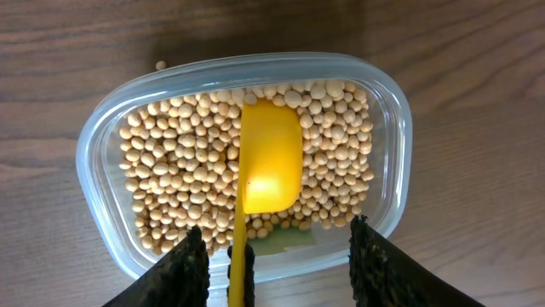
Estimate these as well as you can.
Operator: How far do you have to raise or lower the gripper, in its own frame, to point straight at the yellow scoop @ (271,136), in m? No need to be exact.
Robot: Up by 0.02 m
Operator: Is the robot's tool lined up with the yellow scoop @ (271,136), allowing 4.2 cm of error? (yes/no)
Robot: Yes
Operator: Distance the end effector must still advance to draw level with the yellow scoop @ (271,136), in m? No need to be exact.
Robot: Approximately 0.06 m
